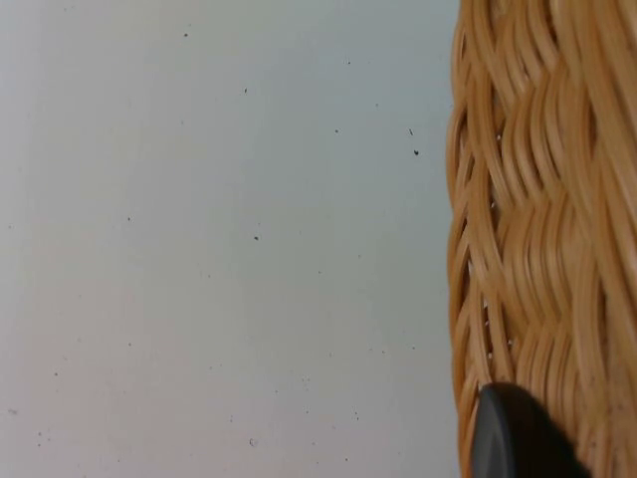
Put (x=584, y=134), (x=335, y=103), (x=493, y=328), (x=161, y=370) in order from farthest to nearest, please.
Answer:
1. (x=335, y=103)
2. (x=161, y=370)
3. (x=493, y=328)
4. (x=584, y=134)

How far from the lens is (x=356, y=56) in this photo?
12.03 inches

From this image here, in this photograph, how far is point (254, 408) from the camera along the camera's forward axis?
25.2cm

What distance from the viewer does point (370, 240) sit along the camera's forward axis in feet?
0.946

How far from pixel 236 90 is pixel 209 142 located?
2.9cm

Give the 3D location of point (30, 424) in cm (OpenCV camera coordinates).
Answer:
(-10.3, 6.2, 21.8)

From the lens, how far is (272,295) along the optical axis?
265mm

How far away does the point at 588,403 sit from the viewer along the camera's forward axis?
8.8 cm

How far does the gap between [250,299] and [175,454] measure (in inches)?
2.66

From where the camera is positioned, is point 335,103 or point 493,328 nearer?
point 493,328

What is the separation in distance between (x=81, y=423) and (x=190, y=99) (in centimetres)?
13.9

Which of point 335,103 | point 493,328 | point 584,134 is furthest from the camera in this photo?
point 335,103

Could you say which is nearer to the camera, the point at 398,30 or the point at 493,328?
the point at 493,328

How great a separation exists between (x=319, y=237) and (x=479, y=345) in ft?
0.528

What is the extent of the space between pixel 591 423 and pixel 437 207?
0.225m

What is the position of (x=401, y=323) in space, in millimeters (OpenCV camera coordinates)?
(37, 34, 286)

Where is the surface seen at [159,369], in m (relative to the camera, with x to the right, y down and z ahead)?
(-0.064, 0.047, 0.240)

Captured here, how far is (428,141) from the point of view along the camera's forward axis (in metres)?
0.312

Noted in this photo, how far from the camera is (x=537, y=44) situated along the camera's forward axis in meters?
0.107

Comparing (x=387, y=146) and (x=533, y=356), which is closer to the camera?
(x=533, y=356)

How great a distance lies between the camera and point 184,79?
0.268 metres

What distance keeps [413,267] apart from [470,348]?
16.6cm

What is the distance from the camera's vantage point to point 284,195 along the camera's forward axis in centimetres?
27.7
